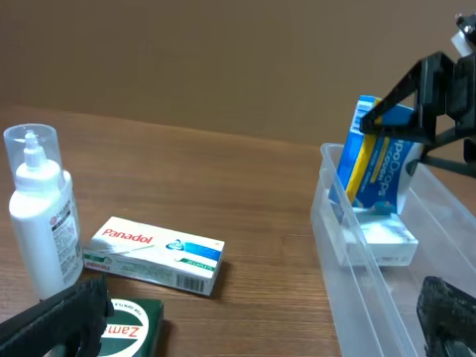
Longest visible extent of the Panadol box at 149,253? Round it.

12cm

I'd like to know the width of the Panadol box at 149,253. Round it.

5cm

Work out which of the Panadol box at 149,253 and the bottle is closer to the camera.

The bottle

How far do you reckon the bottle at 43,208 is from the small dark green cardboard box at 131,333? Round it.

11cm

